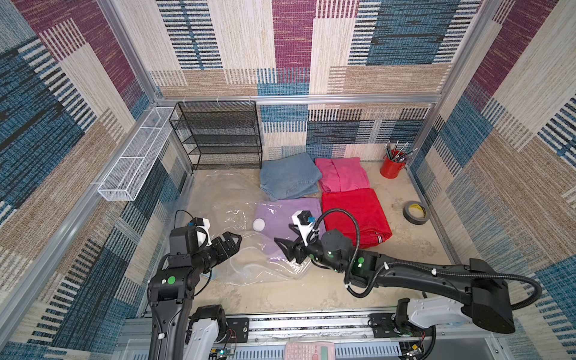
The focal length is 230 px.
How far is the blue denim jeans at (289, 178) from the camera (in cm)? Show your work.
True span ≈ 29.5 cm
Edges: (259, 186), (319, 170)
Span in pixels = √((319 - 259)² + (186 - 170)²) = 62 px
Depth = focal length · true span / span in pixels = 230 · 29.5 / 62 = 109.4 cm
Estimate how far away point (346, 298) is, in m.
0.816
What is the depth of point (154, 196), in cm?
95.2
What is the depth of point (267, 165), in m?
1.132
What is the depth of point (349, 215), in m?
0.558
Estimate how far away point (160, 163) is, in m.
0.995
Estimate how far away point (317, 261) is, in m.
0.606
